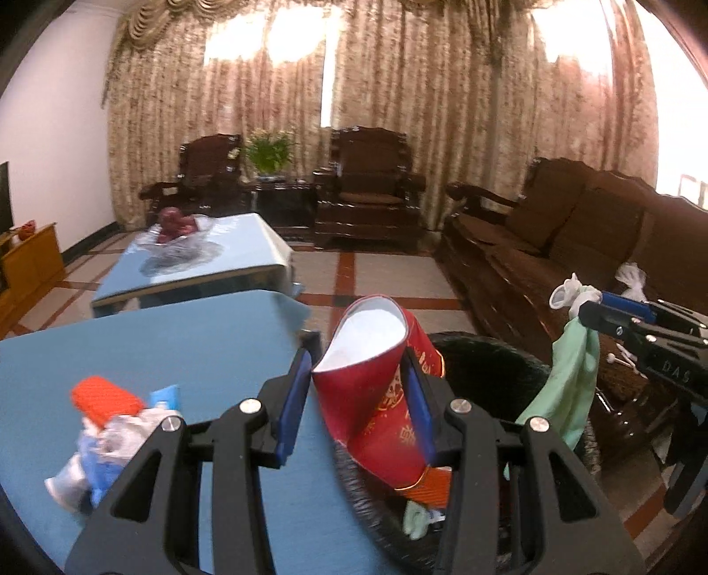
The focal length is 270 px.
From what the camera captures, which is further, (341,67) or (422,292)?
(341,67)

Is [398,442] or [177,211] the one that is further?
[177,211]

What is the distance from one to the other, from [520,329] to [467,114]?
2373 millimetres

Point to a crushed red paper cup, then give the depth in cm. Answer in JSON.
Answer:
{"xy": [376, 389], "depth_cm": 10.5}

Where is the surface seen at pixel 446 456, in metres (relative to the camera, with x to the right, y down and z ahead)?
(0.025, 0.046, 0.062)

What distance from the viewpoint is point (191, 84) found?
1906 mm

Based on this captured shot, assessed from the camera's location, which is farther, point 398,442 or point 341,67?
point 341,67

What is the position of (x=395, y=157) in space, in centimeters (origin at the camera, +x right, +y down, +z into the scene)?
(36.5, -121.3, 226.1)

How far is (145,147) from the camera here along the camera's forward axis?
7.223 ft

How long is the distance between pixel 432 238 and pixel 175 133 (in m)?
3.05

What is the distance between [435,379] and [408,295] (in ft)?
4.77

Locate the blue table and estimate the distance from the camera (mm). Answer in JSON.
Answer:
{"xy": [177, 345], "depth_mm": 367}

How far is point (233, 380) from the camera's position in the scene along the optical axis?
32.6 centimetres

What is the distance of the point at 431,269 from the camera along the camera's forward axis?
6.060 ft

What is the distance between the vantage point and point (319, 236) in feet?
6.61

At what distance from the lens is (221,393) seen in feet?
1.00

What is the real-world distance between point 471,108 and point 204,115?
279.1cm

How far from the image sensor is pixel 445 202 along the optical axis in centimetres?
261.8

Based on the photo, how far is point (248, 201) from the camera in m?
2.29

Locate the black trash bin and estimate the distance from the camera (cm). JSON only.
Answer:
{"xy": [487, 367], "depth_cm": 36.7}
